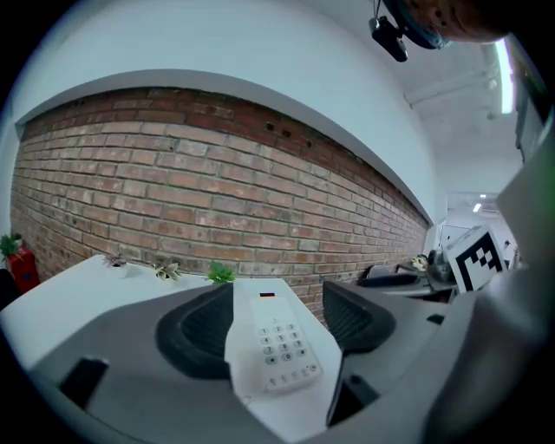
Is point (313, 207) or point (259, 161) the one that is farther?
point (313, 207)

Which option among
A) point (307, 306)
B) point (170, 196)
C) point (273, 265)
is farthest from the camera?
point (307, 306)

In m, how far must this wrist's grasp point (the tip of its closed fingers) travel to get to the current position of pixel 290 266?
0.47

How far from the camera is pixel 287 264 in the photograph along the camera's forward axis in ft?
1.78

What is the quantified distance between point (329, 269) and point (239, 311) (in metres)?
0.51

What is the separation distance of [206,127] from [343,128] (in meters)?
0.53

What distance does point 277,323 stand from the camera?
22.3 cm

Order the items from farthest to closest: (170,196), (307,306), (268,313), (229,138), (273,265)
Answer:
(307,306)
(273,265)
(229,138)
(170,196)
(268,313)

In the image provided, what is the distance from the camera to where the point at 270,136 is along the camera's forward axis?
467mm

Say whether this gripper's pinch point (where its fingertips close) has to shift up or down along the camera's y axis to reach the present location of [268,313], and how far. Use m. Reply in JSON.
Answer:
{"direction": "down", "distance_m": 0.143}

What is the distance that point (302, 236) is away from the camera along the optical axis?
55.8 centimetres

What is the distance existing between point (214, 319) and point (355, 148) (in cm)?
76.1

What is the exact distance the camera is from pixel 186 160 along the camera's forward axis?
0.37 metres

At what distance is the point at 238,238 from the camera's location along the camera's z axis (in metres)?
0.46

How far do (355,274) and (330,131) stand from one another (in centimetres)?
82.8

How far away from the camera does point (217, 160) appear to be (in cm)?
41.0

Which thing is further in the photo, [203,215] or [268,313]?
[203,215]

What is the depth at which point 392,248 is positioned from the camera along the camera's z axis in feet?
3.09

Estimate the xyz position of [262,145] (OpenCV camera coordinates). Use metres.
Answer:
(-0.059, -0.287, 0.460)

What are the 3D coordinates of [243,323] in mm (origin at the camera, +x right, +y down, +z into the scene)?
(-77, 232, 243)

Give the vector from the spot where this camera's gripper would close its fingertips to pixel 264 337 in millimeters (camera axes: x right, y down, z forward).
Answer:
(-33, 156, 77)

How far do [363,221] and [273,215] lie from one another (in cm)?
58.5

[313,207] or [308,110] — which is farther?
[313,207]

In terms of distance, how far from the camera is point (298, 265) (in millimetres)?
566

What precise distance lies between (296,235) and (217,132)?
50.5cm

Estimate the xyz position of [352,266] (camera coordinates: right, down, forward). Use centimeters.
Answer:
(45.9, 28.7, 72.0)

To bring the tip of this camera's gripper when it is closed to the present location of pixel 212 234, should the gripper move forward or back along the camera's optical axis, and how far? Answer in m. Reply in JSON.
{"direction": "forward", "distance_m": 0.314}
